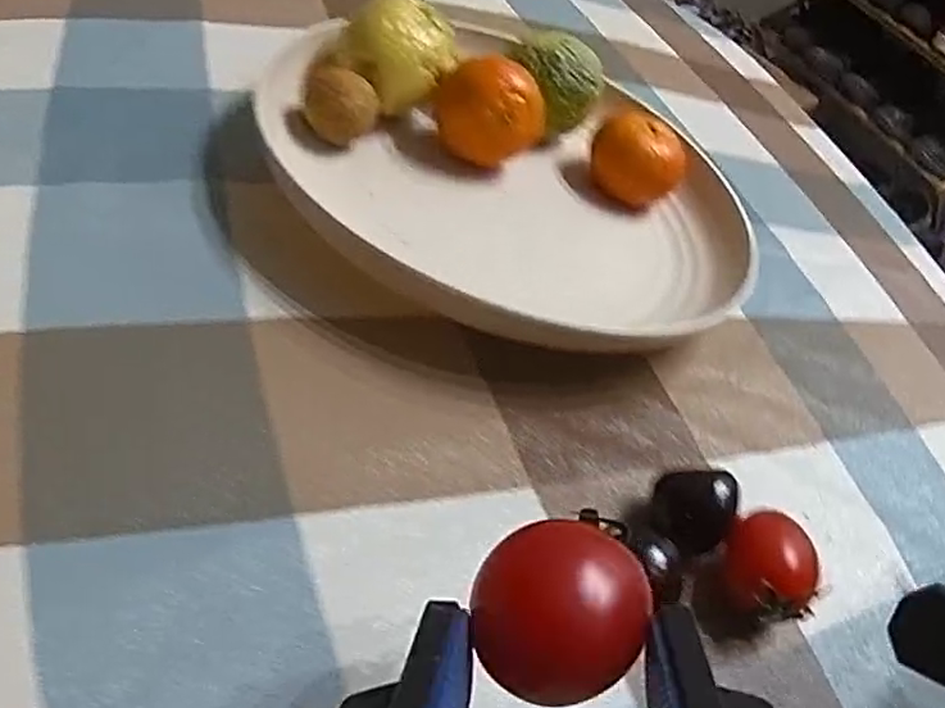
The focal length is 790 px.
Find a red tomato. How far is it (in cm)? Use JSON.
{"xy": [560, 598], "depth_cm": 11.5}
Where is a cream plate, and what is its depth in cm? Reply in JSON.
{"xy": [517, 250], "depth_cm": 27.3}
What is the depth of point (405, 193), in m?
0.27
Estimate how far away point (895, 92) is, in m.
1.51
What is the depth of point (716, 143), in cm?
42.5
